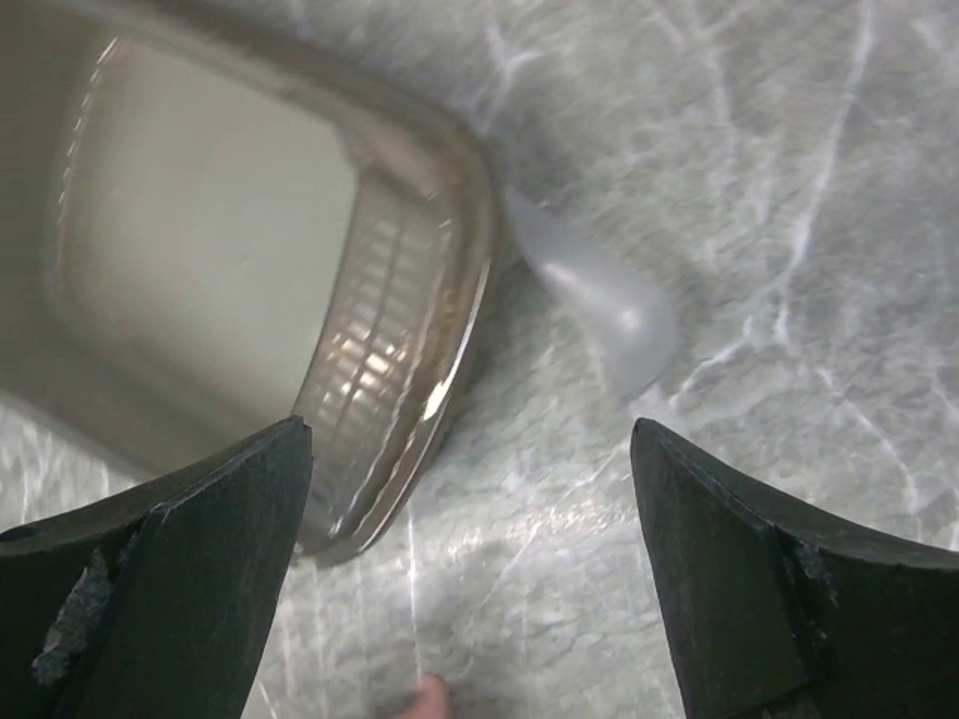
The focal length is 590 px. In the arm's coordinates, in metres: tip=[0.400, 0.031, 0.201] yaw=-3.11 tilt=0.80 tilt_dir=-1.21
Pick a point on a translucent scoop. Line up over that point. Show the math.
Translucent scoop: pixel (624, 315)
Where the gripper would land: (593, 347)
Error right in the image ≈ 0.016 m
Error up in the image ≈ 0.018 m
Image right, in the arm's axes = (cos(yaw), sin(yaw)) = (cos(-3.11), sin(-3.11)) = (-1.000, -0.032)
Image up, in the arm's axes = (-sin(yaw), cos(yaw)) = (0.032, -1.000)
Move = error right × image right + error up × image up = 0.016 × (-1.000, -0.032) + 0.018 × (0.032, -1.000) = (-0.015, -0.019) m
New position = tip + move = (0.400, 0.031) + (-0.015, -0.019) = (0.385, 0.012) m
Length of the move = √((-0.015)² + (-0.019)²) = 0.024 m
Lined up to begin with (within 0.02 m)? 0.024 ≥ 0.02, so no
